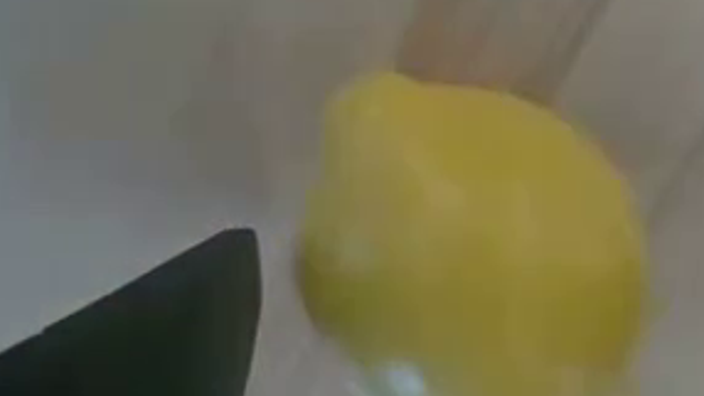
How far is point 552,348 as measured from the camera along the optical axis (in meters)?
0.094

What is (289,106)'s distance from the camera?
11.7 cm

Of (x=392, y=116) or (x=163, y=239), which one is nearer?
(x=392, y=116)

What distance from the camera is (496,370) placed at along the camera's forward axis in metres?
0.094

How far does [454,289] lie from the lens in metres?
0.092

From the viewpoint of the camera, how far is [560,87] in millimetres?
116

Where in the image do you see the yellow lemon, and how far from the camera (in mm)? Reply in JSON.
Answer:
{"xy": [473, 261], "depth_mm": 92}

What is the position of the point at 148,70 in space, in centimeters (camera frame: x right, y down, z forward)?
(-2.8, -1.8, 11.4)

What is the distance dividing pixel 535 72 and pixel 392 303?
43mm

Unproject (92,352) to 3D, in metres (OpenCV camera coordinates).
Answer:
(-0.023, 0.014, 0.076)

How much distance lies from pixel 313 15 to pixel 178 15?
0.018 m

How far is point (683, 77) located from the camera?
11.6cm

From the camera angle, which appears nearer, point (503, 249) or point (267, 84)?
point (503, 249)

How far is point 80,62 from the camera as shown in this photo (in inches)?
4.48

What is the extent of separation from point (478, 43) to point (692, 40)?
0.107 feet

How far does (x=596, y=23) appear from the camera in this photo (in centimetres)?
11.2

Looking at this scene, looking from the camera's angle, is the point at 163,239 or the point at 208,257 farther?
the point at 163,239

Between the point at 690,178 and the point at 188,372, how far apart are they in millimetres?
82
